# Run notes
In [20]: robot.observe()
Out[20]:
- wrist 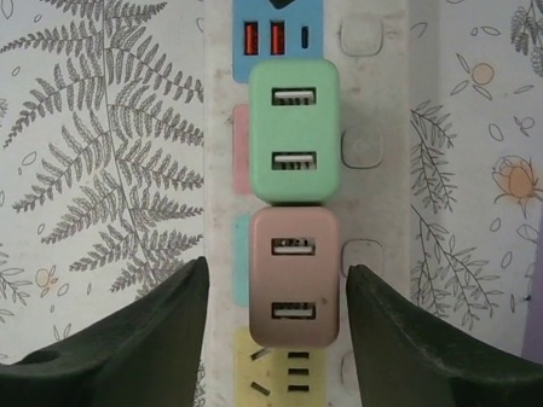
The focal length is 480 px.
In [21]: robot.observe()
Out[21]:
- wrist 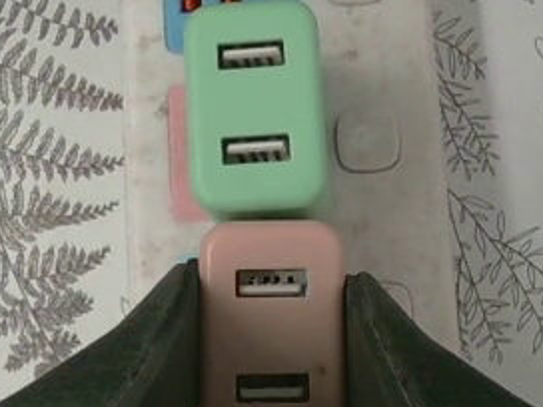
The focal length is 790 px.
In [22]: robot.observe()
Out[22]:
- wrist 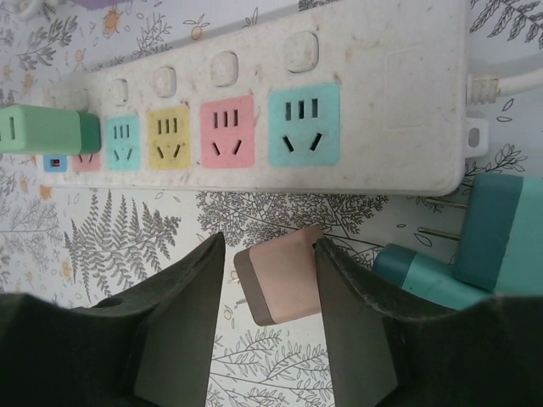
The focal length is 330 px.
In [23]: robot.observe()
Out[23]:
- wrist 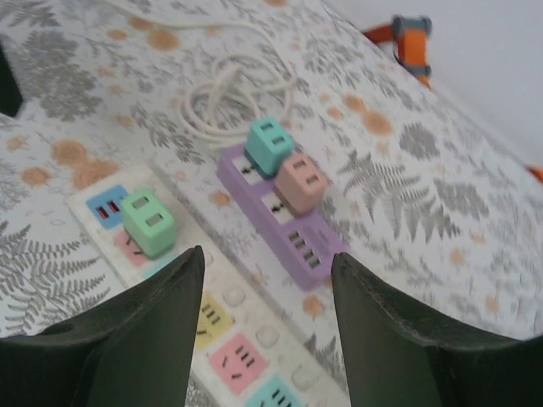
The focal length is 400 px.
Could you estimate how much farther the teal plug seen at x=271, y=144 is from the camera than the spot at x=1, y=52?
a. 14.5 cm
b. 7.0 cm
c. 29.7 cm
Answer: a. 14.5 cm
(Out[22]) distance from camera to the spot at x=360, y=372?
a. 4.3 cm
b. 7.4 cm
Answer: b. 7.4 cm
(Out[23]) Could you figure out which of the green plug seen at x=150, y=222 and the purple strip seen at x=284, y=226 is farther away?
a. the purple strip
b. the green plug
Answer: a. the purple strip
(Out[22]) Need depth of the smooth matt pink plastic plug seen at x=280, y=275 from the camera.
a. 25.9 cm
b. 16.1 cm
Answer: b. 16.1 cm
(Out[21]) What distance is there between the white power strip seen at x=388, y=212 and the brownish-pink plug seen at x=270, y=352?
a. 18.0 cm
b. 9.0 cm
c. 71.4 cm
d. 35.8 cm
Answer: b. 9.0 cm
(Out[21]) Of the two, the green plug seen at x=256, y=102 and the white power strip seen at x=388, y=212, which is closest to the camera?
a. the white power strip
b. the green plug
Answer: b. the green plug
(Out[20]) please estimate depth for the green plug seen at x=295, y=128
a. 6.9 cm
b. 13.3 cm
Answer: b. 13.3 cm
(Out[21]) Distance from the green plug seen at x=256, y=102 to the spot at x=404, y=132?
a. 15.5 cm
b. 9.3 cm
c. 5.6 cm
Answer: c. 5.6 cm
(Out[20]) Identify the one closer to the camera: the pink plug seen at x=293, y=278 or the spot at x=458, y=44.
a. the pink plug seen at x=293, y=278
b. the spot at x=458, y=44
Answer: a. the pink plug seen at x=293, y=278
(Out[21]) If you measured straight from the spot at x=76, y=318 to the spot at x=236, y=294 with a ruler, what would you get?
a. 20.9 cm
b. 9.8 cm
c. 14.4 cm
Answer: b. 9.8 cm
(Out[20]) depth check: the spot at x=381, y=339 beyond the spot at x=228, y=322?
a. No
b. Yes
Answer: a. No
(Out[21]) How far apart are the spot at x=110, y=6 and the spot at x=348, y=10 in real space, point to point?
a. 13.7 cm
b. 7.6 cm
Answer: b. 7.6 cm
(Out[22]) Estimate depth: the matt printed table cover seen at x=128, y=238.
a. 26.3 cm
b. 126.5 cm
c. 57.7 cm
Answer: a. 26.3 cm
